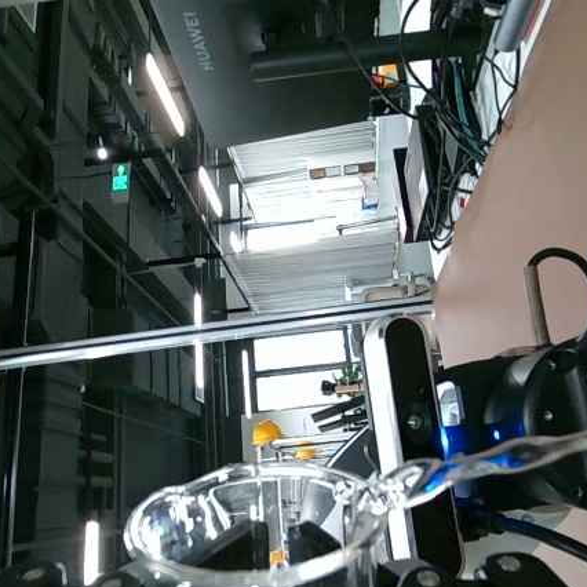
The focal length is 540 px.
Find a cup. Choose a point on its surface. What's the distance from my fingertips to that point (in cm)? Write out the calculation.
Where the fingertips would meet: at (282, 527), depth ≈ 16.4 cm
Cup: at (254, 551), depth ≈ 13.7 cm
Ahead = object depth − fingertip depth = 13.7 − 16.4 = -2.7 cm
Right of the fingertips ≈ -0.5 cm
Down from the fingertips ≈ -0.3 cm
Total distance = √(ahead² + right² + down²) = √((-2.7)² + (-0.5)² + (-0.3)²) = 2.8 cm
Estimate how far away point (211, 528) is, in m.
0.133
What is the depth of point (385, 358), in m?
0.230
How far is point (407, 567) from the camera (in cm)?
12.2
